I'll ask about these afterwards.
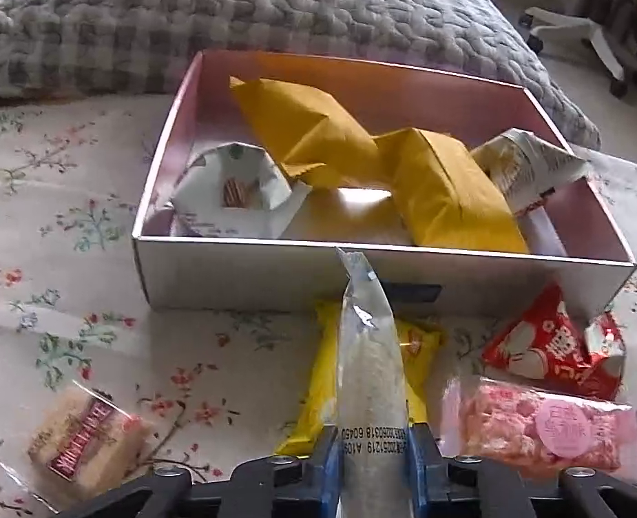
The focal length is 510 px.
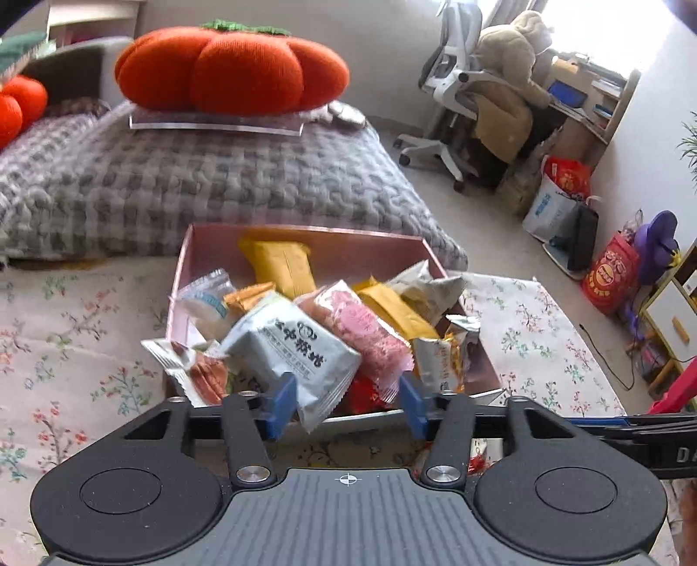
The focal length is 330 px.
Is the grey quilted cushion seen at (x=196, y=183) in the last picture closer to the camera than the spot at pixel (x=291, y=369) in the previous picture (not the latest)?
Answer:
Nope.
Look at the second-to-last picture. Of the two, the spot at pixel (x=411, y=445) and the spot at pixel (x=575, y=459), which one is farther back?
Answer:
The spot at pixel (x=575, y=459).
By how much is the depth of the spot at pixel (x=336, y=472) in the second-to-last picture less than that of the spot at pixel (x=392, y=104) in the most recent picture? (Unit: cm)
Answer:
182.9 centimetres.
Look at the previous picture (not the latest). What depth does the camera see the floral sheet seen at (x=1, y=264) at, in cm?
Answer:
24.2 centimetres.
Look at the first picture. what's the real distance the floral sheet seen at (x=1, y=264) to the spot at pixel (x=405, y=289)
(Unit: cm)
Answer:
21.5 centimetres.
